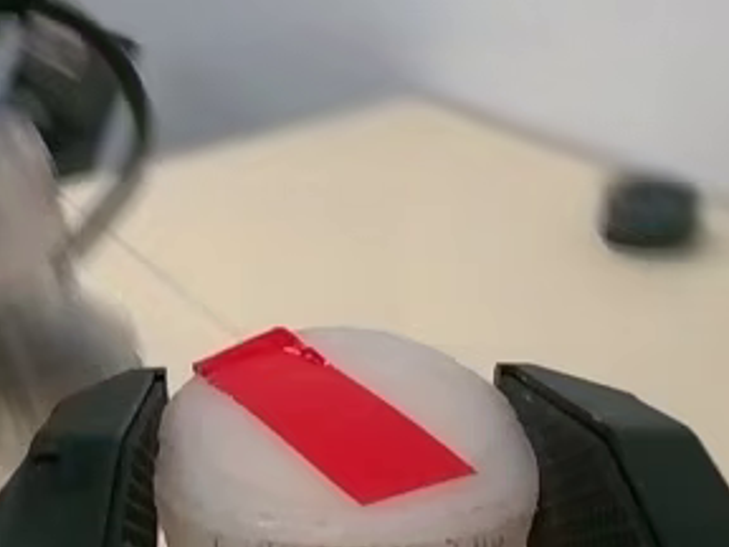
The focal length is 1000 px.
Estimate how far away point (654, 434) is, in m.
0.081
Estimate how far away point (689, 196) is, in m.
0.623
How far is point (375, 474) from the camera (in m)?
0.085
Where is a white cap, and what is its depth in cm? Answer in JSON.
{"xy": [342, 533], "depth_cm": 8.0}
